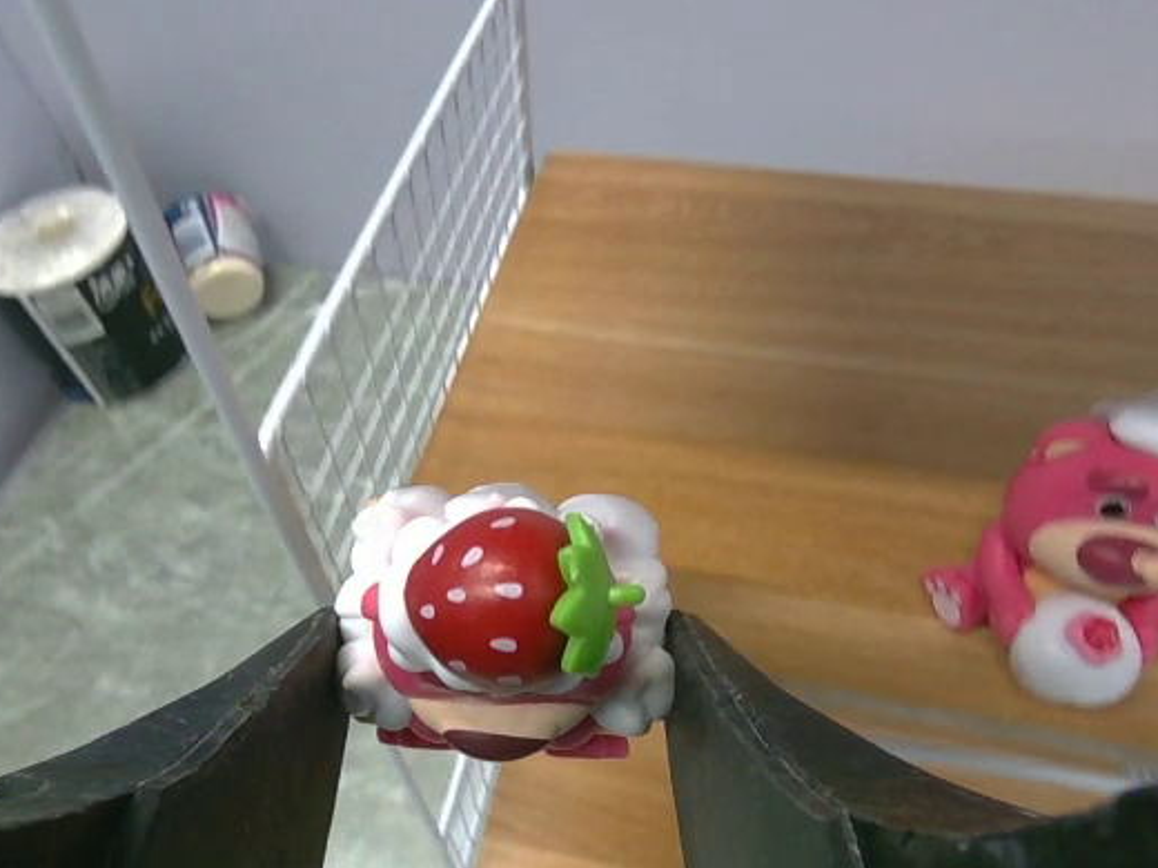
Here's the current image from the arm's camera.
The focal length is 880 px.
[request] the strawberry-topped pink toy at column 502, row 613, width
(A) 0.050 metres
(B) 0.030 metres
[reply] A
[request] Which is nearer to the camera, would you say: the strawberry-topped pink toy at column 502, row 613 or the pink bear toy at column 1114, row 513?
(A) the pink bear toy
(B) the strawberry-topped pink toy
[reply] B
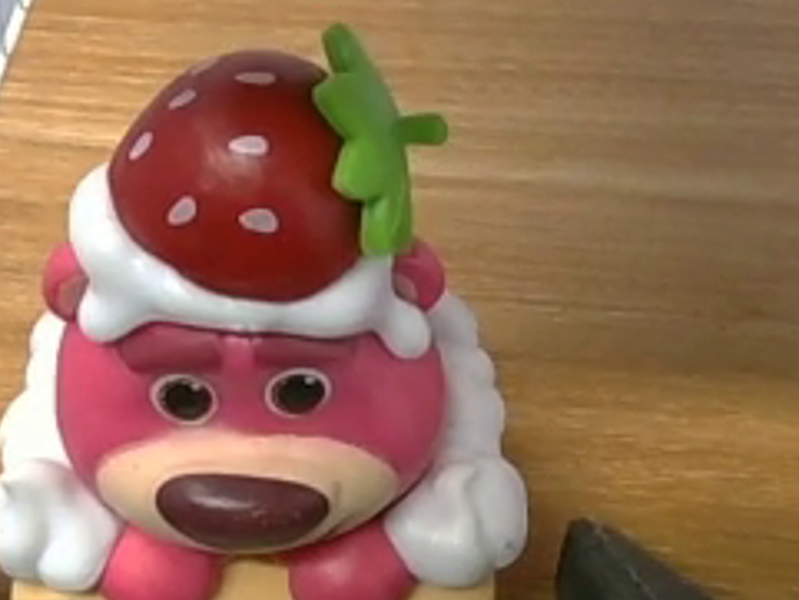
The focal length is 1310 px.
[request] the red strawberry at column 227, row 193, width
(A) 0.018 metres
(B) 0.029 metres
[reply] A
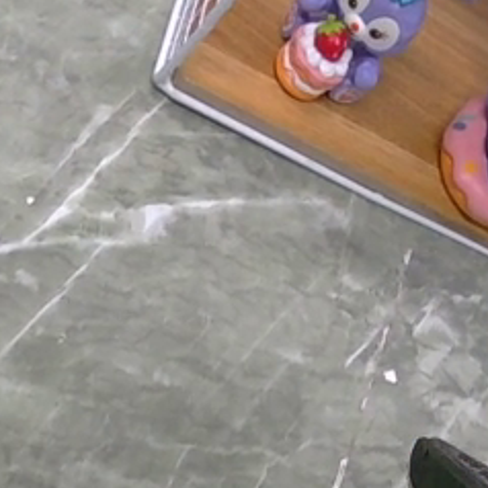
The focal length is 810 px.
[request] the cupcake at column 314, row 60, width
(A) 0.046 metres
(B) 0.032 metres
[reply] B
